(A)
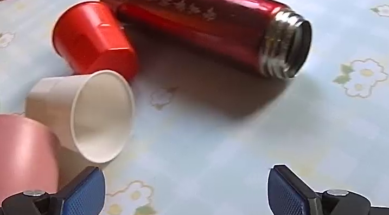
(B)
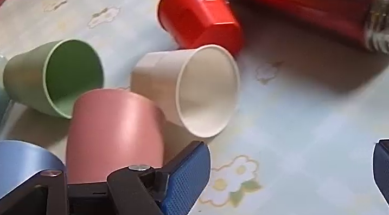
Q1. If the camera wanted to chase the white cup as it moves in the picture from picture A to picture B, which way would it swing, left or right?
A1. right

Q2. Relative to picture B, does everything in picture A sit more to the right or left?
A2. left

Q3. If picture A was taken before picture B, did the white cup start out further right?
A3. no

